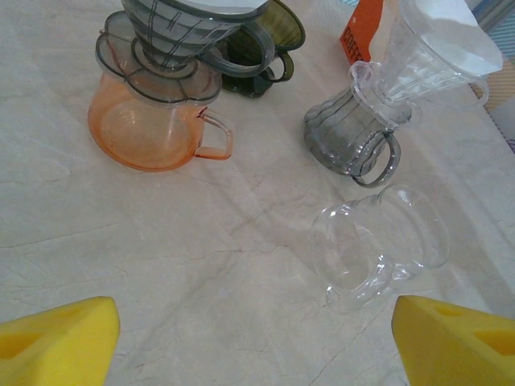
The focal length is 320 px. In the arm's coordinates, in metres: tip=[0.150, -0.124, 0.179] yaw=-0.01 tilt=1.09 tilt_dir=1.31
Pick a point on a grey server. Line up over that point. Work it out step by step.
Grey server: at (350, 137)
Where the gripper would land: (152, 362)
Offset right in the picture ≈ 0.168 m
Offset up in the picture ≈ 0.223 m
Picture right, in the arm's axes = (cos(yaw), sin(yaw)) = (cos(-0.01), sin(-0.01)) = (1.000, -0.010)
Picture up, in the arm's axes = (-sin(yaw), cos(yaw)) = (0.010, 1.000)
Move = offset right · picture right + offset up · picture up = 0.168 · (1.000, -0.010) + 0.223 · (0.010, 1.000) = (0.170, 0.221) m
Goal = tip + move = (0.150, -0.124) + (0.170, 0.221) = (0.320, 0.097) m
Distance to move = √(0.170² + 0.221²) = 0.279 m
Lined up before the move (within 0.02 m)? 0.279 ≥ 0.02, so no
